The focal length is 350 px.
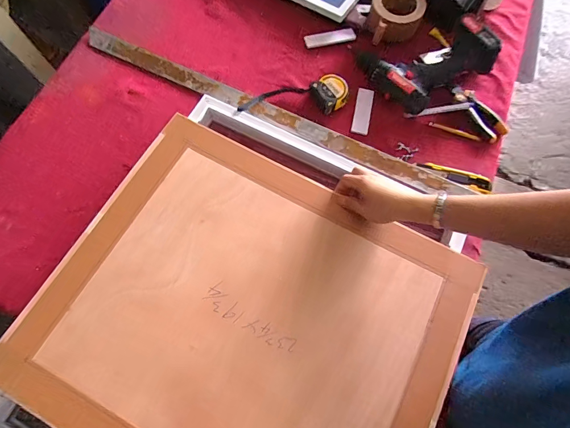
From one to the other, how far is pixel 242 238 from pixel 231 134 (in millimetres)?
240

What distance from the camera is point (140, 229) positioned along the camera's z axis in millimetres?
559

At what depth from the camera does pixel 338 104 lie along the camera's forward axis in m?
0.687

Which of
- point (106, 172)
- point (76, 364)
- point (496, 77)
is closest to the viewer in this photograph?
point (76, 364)

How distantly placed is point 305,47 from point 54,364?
0.736 meters

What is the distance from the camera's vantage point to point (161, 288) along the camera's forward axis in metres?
0.531

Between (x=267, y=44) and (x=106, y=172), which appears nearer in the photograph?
(x=106, y=172)

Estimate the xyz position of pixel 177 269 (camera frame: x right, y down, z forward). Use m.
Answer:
(-0.168, 0.086, 0.540)

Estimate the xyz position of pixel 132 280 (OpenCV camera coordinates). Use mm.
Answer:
(-234, 103, 534)

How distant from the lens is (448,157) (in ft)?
2.296

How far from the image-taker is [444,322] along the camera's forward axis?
53.0 centimetres

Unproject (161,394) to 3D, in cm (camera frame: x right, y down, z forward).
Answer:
(-17.1, 25.0, 48.3)

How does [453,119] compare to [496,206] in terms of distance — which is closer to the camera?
[496,206]

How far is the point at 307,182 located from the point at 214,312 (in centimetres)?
26.0

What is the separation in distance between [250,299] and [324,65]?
1.656 feet

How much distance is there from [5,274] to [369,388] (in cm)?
60.6

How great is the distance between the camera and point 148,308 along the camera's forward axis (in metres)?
0.521

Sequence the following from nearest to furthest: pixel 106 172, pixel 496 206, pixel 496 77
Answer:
pixel 496 206 < pixel 106 172 < pixel 496 77

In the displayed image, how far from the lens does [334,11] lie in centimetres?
75.4

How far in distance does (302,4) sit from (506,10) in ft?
1.618

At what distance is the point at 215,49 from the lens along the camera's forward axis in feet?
2.499

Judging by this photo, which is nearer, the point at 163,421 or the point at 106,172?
the point at 163,421

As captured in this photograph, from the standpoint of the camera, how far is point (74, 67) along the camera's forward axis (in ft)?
2.362
